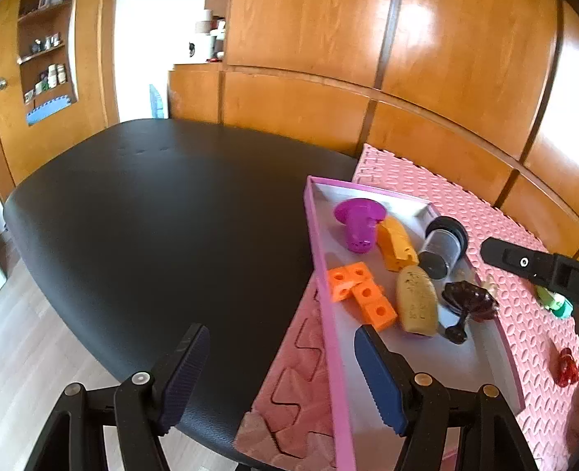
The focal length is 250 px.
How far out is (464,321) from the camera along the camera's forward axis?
18.2 cm

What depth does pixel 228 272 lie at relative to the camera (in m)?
0.249

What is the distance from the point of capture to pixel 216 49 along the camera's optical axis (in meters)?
0.617

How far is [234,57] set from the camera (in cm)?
51.7

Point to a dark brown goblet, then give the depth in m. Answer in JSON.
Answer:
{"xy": [469, 301], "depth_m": 0.178}

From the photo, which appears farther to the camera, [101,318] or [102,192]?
[102,192]

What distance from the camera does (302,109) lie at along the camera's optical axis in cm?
55.0

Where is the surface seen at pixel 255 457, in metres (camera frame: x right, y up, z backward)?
(-0.020, -0.134, -0.109)

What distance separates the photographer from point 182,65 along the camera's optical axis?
2.025 ft

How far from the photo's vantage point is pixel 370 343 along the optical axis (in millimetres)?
94

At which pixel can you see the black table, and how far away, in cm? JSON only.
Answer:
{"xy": [167, 227], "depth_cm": 29.6}

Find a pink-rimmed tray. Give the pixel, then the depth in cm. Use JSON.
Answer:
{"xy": [325, 301], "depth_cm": 17.6}

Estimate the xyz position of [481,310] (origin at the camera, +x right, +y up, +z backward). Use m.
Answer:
(0.172, -0.062, -0.172)

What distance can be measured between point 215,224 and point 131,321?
15.5cm

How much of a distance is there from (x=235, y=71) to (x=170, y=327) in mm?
616

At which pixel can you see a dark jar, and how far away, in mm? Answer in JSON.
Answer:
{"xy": [443, 247], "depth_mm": 225}

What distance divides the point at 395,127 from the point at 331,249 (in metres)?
0.405

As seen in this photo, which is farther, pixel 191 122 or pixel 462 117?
pixel 191 122

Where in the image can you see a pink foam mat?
[526,334]

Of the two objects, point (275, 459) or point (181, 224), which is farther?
point (181, 224)

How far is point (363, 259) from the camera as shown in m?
0.249

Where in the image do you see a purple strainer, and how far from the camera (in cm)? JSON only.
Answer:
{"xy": [358, 225], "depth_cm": 24.3}

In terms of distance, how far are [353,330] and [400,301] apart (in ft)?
0.157
